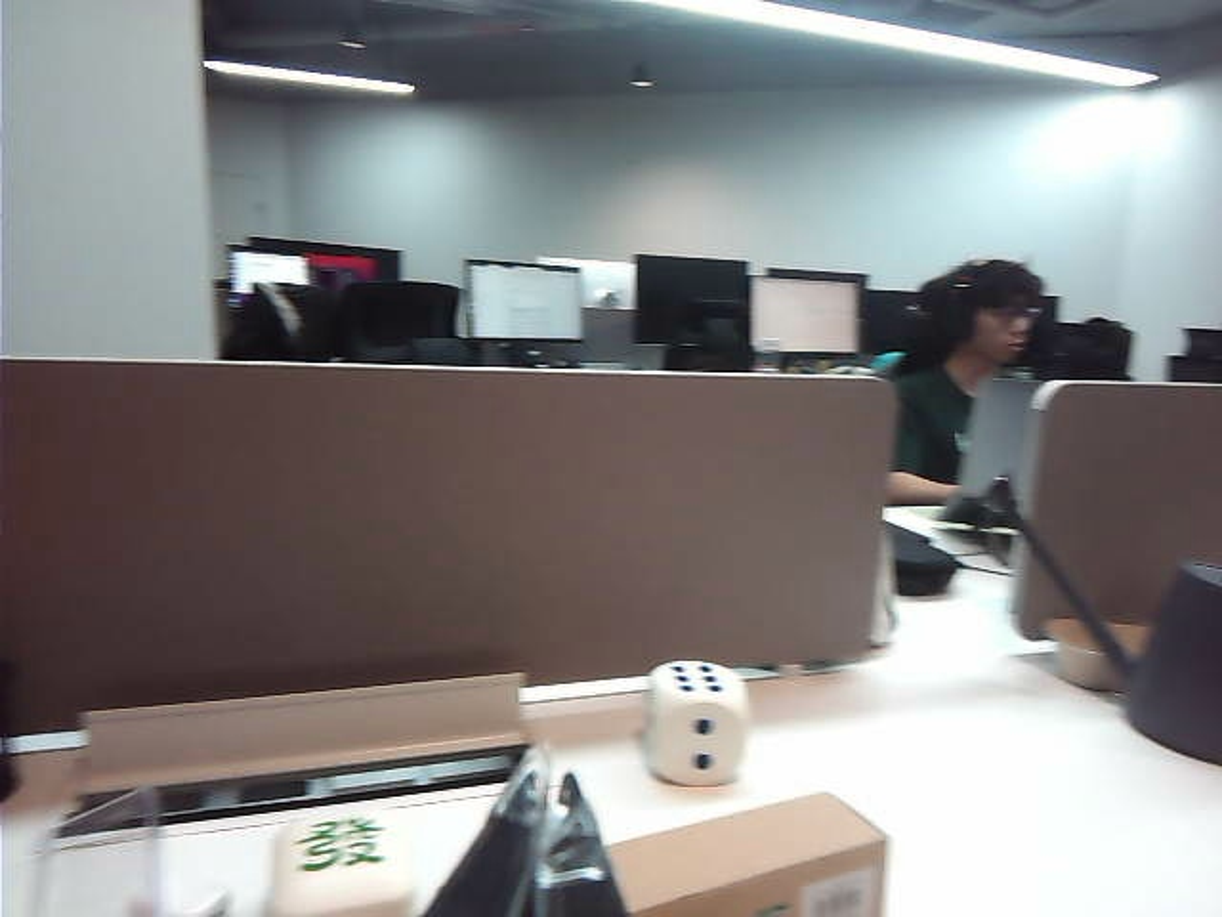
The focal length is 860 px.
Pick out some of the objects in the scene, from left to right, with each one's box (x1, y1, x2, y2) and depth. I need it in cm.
1. brown desk divider: [0, 359, 894, 734], 73.5 cm
2. computer monitor: [227, 246, 309, 296], 325.8 cm
3. black office chair: [340, 281, 458, 363], 222.6 cm
4. computer monitor: [466, 260, 582, 340], 425.8 cm
5. computer monitor: [537, 256, 636, 309], 485.7 cm
6. brown cardboard box: [609, 793, 886, 917], 56.0 cm
7. computer monitor: [636, 254, 750, 346], 441.6 cm
8. white dice: [643, 661, 748, 785], 74.2 cm
9. computer monitor: [750, 269, 865, 355], 385.0 cm
10. silver laptop: [941, 378, 1041, 523], 124.5 cm
11. brown desk divider: [1014, 382, 1222, 638], 104.7 cm
12. beige bowl: [1044, 619, 1149, 692], 100.1 cm
13. dark gray cylindrical speaker: [1127, 564, 1222, 764], 86.7 cm

